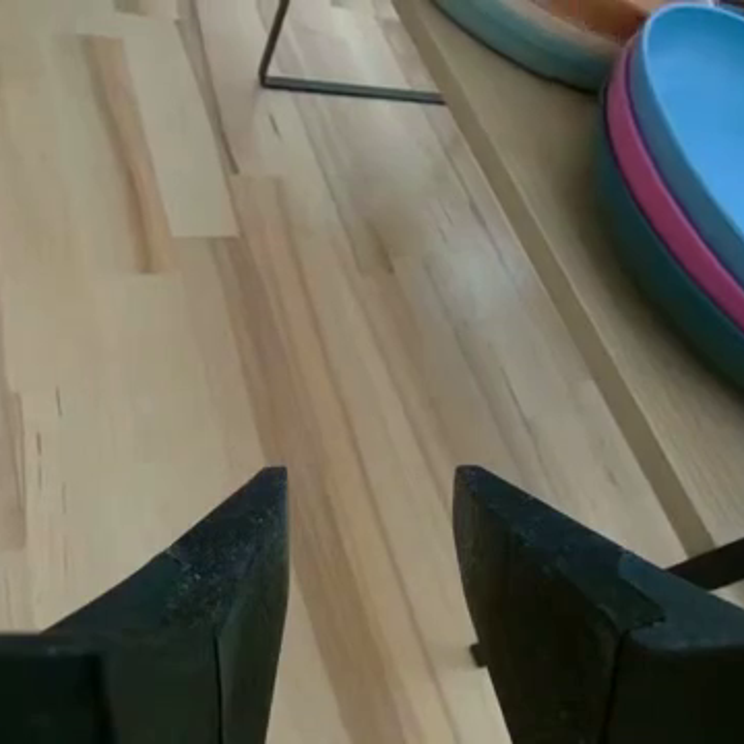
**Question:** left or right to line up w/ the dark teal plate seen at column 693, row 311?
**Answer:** Right

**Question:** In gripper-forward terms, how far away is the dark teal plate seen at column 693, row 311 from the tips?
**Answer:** 4.5 inches

